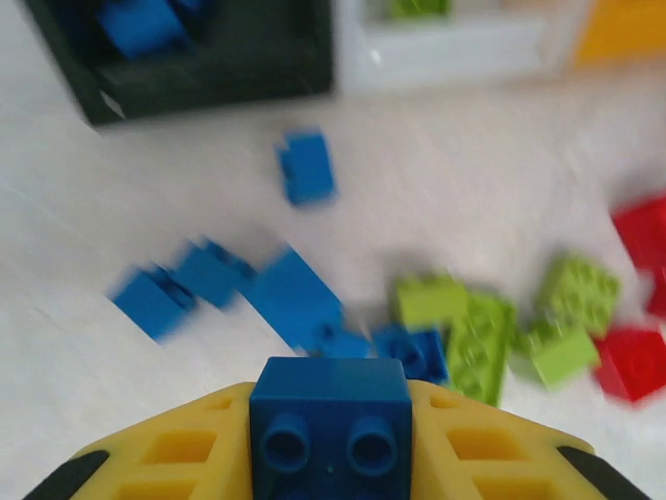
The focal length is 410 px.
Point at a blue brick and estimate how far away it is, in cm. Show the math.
Position in the image: (419, 349)
Edges: (376, 351), (443, 356)
Size in pixels = √((443 − 376)² + (356 − 351)²) = 67 px
Real size ≈ 3.3 cm
Depth = focal length × real size / size in pixels = 410 × 3.3 / 67 = 20.2 cm
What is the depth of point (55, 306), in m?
0.21
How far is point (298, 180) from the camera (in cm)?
19.5
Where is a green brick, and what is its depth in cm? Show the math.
Position in the image: (579, 292)
Edges: (568, 319), (596, 265)
Size in pixels = √((596 − 568)² + (319 − 265)²) = 61 px
Real size ≈ 3.2 cm
Depth = focal length × real size / size in pixels = 410 × 3.2 / 61 = 21.5 cm
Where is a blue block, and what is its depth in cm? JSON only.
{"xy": [331, 419], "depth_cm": 7.4}
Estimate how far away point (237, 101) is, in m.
0.20
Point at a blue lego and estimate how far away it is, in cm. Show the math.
Position in the image: (304, 160)
Edges: (298, 132), (313, 201)
Size in pixels = √((313 − 298)² + (201 − 132)²) = 71 px
Real size ≈ 3.4 cm
Depth = focal length × real size / size in pixels = 410 × 3.4 / 71 = 19.6 cm
